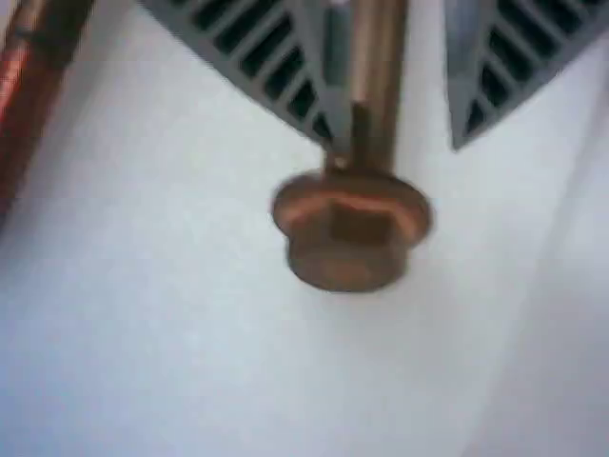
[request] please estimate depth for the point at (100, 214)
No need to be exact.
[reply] 6 inches
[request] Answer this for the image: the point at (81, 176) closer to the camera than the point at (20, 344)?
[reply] yes
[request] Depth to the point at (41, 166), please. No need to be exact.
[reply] 6 inches
